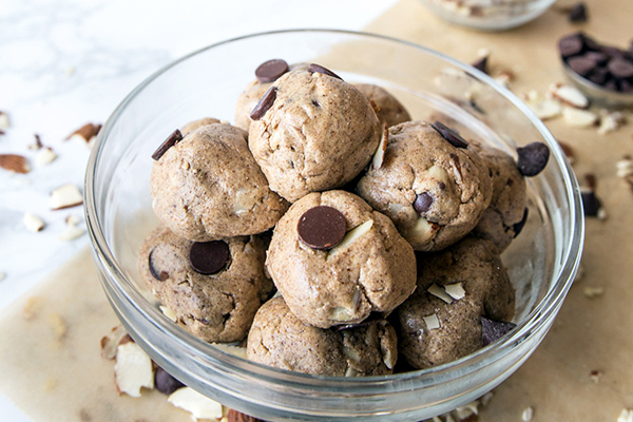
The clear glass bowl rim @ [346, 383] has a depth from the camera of 213 mm.
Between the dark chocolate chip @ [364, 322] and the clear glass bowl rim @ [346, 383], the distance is 19 mm.
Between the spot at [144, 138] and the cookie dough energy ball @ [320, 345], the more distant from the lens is the spot at [144, 138].
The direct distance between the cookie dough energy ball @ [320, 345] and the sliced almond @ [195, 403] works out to 61 mm.
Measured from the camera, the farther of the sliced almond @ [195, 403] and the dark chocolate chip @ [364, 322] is the sliced almond.
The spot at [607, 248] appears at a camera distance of 320 mm.
